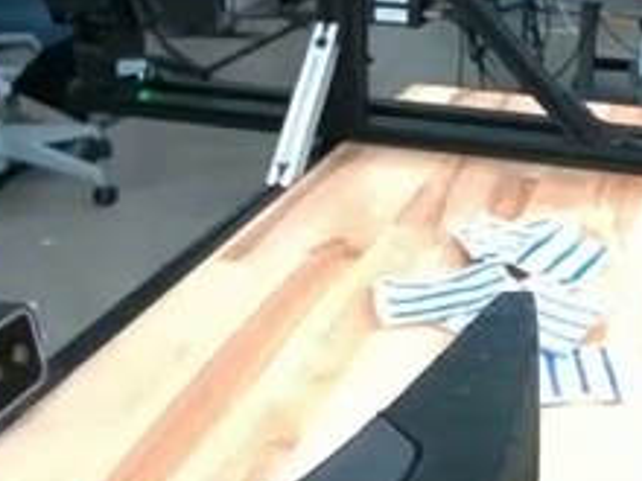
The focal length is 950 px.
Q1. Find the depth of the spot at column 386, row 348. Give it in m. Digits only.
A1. 0.553

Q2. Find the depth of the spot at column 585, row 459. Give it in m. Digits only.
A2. 0.451

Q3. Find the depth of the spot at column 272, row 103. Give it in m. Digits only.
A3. 0.913

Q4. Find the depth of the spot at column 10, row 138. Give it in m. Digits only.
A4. 2.892

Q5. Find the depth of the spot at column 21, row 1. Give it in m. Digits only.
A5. 2.754

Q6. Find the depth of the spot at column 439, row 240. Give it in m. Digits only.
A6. 0.671

